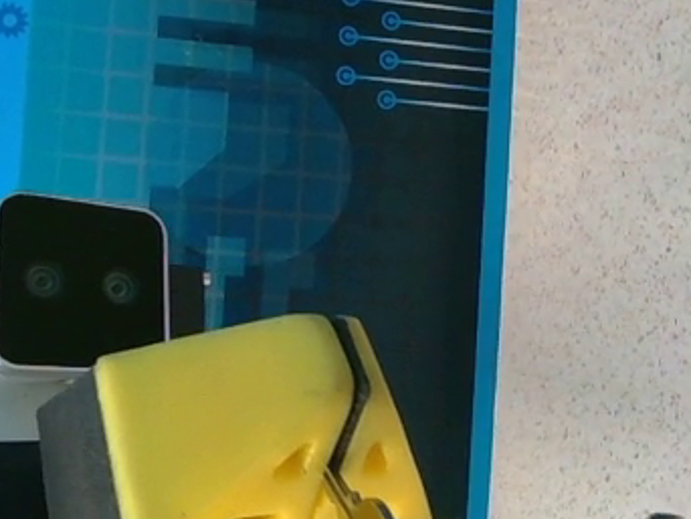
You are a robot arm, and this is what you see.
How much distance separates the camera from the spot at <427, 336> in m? approximately 0.728 m
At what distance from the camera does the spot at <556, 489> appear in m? approximately 0.526 m
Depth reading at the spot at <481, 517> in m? approximately 0.699 m
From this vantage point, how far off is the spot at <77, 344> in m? approximately 0.179 m
